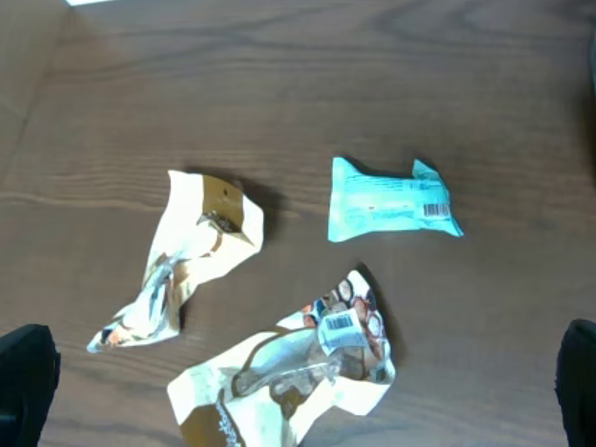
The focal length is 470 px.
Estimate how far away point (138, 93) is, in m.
0.656
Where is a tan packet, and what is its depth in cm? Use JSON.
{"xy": [209, 230], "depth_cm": 47.6}
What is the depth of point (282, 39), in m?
0.609
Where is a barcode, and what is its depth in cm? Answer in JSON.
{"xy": [430, 209], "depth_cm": 42.8}
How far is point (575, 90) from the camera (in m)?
0.464
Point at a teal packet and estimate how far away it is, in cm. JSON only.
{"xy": [376, 203], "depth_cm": 44.3}
